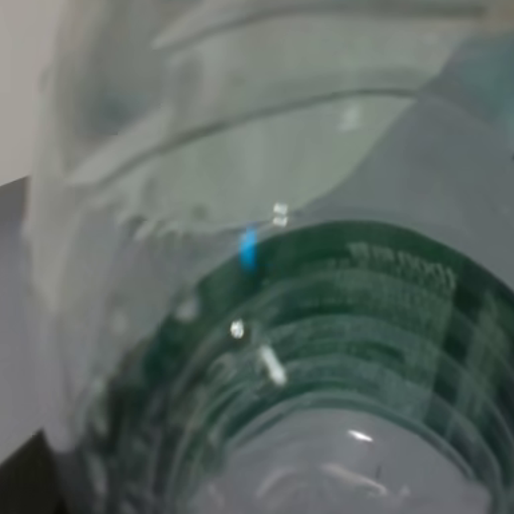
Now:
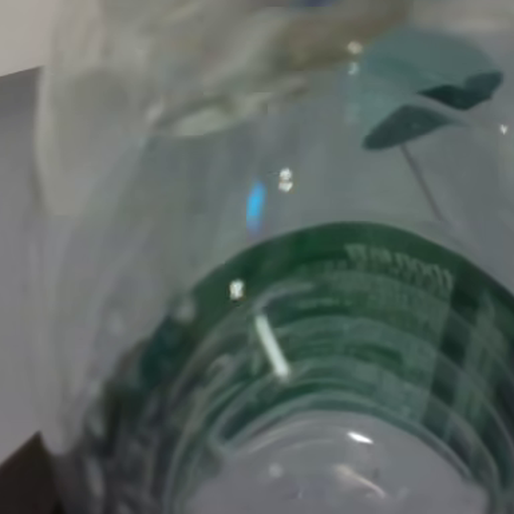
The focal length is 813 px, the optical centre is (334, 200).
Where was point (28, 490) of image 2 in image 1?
on the gripper
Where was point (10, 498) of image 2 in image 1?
on the gripper
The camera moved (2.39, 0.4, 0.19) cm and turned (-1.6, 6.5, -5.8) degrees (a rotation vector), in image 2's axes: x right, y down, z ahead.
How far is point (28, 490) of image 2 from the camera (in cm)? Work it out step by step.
Match in image 1: it moves with the camera, so can't triangulate
Depth ~ 9.0 cm
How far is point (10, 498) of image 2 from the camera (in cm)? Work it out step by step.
Match in image 1: it moves with the camera, so can't triangulate
Depth ~ 8.4 cm
